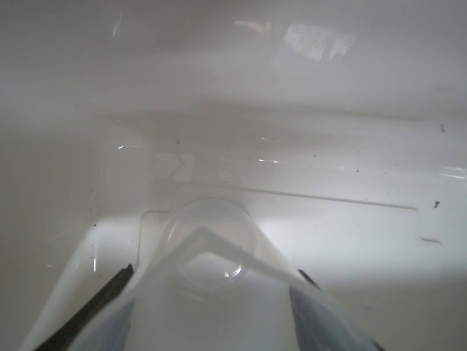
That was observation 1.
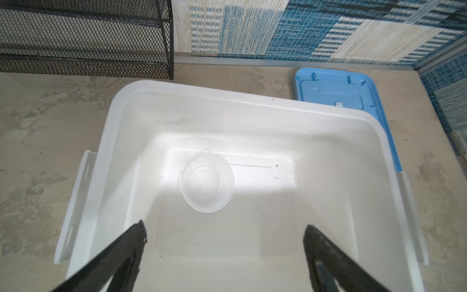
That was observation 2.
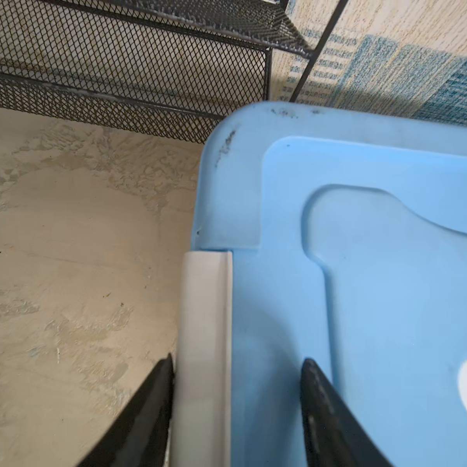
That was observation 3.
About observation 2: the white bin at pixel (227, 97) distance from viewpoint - 186 millimeters
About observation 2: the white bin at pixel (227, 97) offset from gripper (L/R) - Right by 6 millimeters
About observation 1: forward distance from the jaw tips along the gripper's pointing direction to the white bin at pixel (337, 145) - 64 millimeters
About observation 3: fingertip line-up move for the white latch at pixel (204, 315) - Left by 10 millimeters, then up by 21 millimeters
